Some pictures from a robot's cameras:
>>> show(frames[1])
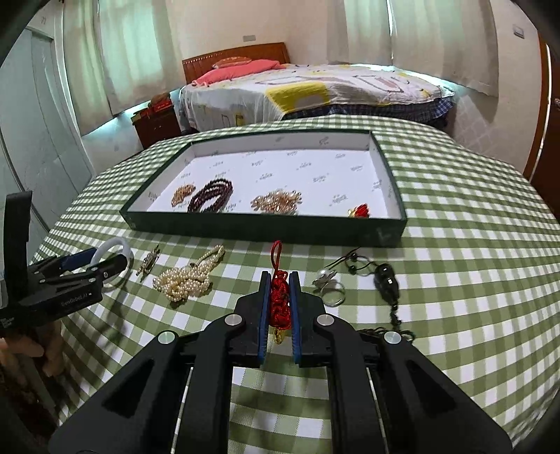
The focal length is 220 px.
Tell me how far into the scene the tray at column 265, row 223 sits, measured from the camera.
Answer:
18.6 cm
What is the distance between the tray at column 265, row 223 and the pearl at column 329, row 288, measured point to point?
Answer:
7.6 cm
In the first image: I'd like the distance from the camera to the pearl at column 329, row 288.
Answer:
16.2 cm
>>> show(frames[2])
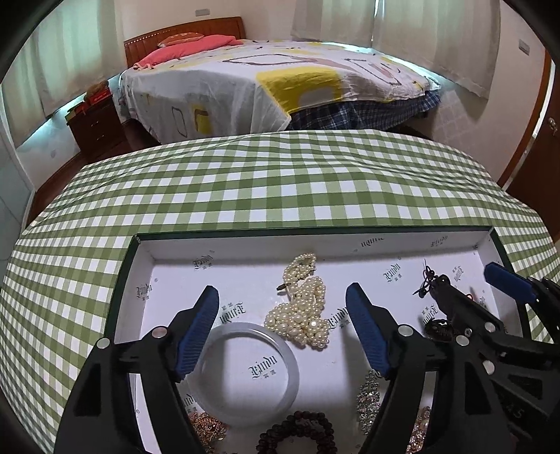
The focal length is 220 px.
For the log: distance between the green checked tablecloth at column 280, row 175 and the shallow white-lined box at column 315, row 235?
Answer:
10.2 cm
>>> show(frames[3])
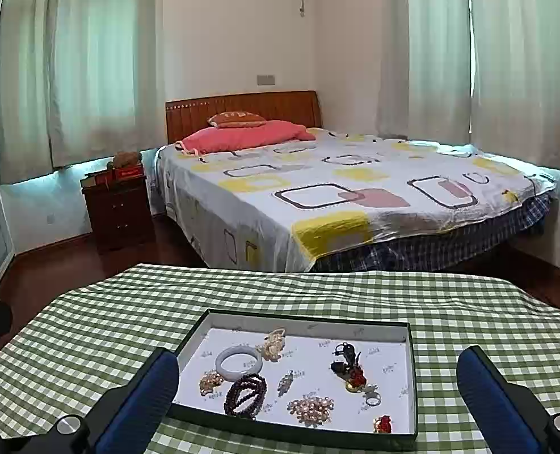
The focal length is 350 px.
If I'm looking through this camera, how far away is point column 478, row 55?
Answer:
150.1 cm
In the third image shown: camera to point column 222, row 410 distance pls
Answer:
39.8 cm
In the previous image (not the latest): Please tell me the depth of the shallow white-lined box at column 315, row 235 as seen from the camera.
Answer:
14.0 cm
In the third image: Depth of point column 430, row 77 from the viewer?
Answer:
182.1 cm
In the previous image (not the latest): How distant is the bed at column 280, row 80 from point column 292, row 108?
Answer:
6.0 cm
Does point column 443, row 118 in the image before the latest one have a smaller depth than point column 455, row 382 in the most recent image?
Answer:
no
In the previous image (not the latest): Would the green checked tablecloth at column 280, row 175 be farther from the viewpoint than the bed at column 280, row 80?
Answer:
no
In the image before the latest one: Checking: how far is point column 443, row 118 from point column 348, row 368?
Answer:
168.0 cm
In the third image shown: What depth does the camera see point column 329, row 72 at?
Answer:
283.1 cm
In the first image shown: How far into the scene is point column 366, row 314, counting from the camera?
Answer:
14.0 cm
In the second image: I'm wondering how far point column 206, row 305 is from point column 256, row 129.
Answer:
32.5 cm
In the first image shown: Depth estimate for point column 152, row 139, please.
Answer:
179.1 cm
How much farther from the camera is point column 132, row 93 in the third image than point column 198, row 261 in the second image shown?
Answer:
215.5 cm
